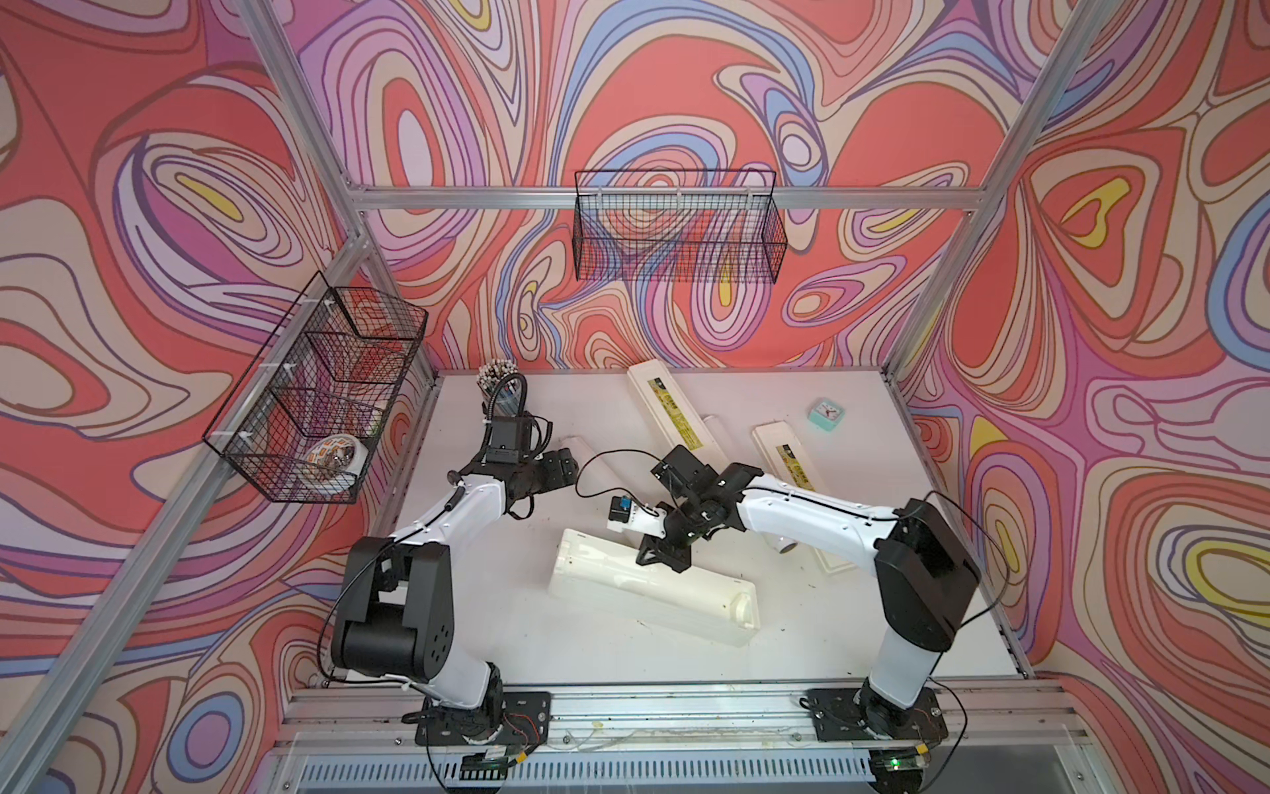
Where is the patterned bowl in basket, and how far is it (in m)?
(346, 452), 0.740 m
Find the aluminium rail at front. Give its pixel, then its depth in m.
(591, 724), 0.748 m
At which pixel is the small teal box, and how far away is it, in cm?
(825, 415), 111.2 cm
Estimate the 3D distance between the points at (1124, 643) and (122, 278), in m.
1.325
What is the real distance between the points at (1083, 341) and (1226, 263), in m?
0.181
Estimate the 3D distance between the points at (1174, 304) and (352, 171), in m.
1.255
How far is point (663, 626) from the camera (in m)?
0.839
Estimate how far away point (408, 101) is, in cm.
80.5
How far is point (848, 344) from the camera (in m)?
1.215
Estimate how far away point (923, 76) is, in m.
0.786
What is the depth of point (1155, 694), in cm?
63.2
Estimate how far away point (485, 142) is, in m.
0.856
